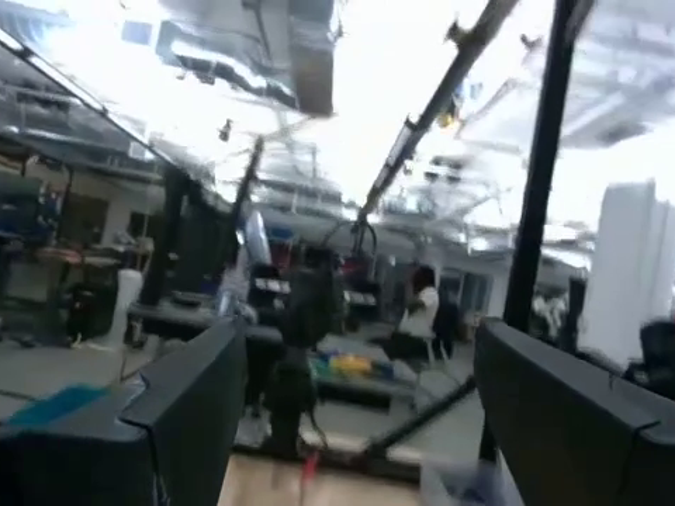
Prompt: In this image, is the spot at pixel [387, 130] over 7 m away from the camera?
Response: no

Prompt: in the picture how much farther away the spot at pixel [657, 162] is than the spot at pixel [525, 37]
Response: 0.91 m

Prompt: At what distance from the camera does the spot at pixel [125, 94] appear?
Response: 3.81 m

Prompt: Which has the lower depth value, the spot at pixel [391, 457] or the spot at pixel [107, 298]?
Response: the spot at pixel [391, 457]

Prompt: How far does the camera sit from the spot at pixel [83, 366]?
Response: 3.81 m

